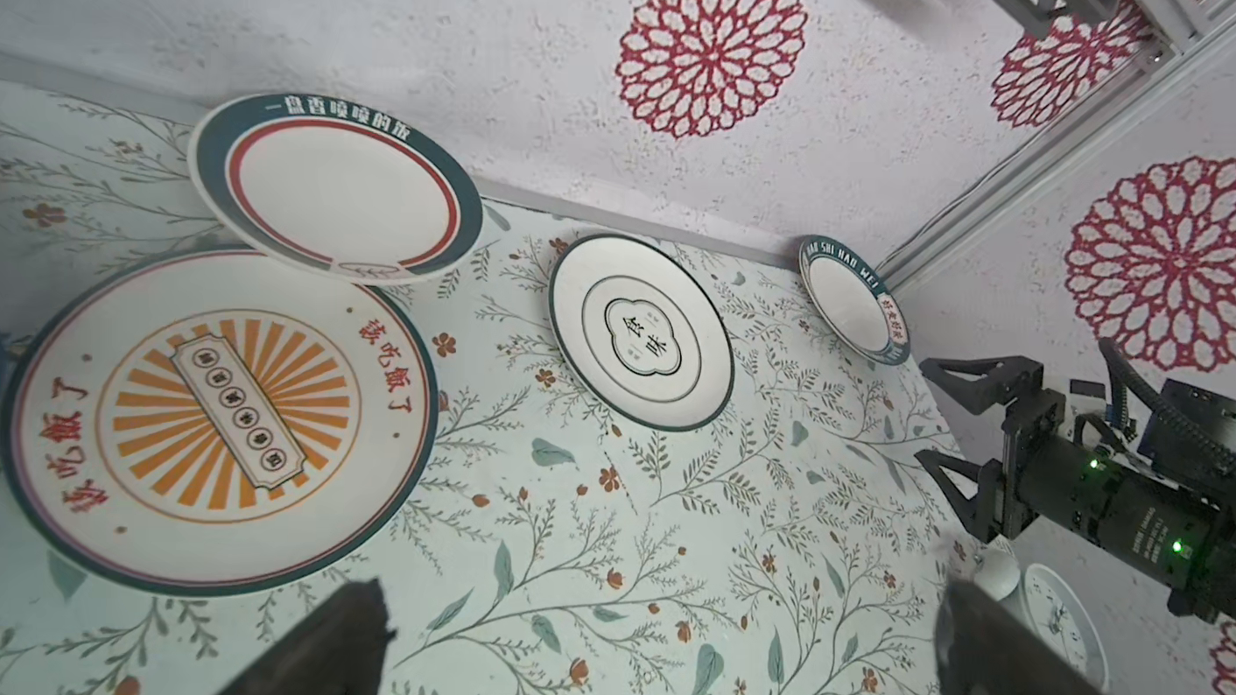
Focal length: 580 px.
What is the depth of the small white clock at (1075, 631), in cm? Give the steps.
True size ≈ 10.1 cm
Endpoints: (1021, 580), (1107, 662)
Apparent size = sqrt((1107 - 1021)^2 + (662 - 580)^2) = 119 px
Distance = focal length * true size / apparent size = 580 * 10.1 / 119 = 49.2 cm
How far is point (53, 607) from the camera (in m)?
0.236
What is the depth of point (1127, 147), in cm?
66.4
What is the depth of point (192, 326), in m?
0.315
